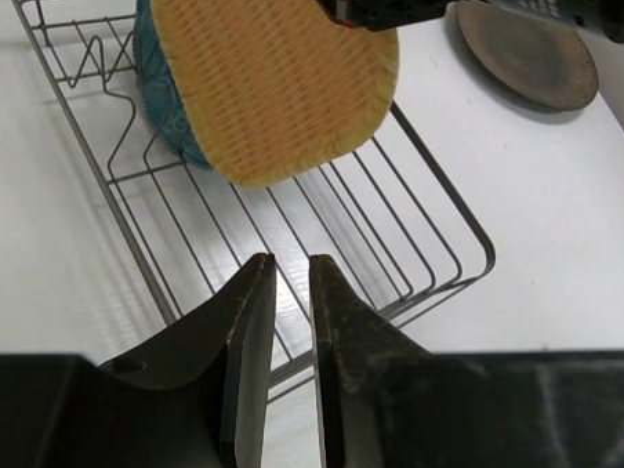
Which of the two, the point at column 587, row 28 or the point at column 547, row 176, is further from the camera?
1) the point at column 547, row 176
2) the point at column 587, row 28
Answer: 1)
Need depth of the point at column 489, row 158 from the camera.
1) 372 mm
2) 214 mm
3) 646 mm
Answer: 3)
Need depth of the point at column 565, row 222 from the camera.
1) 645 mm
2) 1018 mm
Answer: 1)
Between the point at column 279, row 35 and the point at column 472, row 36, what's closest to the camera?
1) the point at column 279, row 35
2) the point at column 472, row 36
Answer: 1)
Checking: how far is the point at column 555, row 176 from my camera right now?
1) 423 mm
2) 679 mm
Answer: 2)
